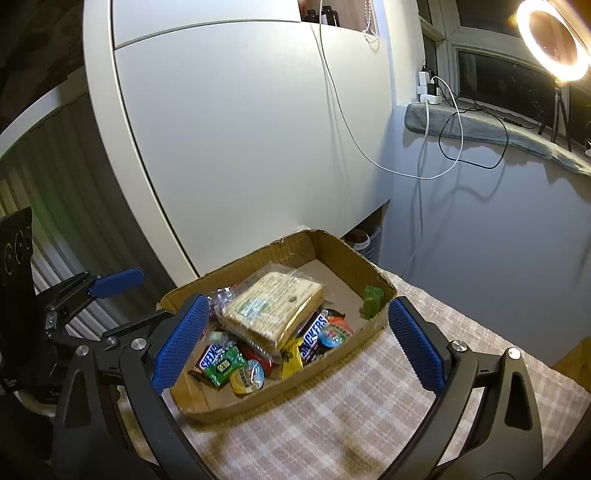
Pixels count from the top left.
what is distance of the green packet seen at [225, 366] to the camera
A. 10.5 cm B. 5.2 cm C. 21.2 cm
C. 21.2 cm

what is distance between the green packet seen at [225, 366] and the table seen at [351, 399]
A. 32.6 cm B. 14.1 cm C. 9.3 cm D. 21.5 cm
B. 14.1 cm

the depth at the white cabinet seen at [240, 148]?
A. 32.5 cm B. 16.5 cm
A. 32.5 cm

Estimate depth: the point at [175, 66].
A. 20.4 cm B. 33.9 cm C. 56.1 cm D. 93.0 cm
A. 20.4 cm

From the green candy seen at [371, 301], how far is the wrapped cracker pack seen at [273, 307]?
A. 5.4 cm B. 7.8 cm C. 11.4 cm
C. 11.4 cm

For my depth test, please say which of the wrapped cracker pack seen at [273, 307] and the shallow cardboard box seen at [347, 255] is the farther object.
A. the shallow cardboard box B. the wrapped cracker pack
A. the shallow cardboard box

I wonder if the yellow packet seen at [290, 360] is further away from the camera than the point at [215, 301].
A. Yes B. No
B. No

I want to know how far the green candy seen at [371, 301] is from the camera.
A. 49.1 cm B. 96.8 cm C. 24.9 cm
C. 24.9 cm

